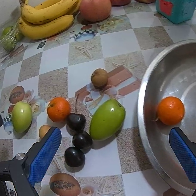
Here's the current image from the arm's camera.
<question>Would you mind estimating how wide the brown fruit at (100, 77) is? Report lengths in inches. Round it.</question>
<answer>It's about 1 in across.</answer>
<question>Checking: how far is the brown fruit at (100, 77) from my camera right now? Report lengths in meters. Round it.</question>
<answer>I'd say 0.19 m.</answer>
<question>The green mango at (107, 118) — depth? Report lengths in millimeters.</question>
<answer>It's 155 mm away.</answer>
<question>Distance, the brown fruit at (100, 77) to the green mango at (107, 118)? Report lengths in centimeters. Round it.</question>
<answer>They're about 6 cm apart.</answer>
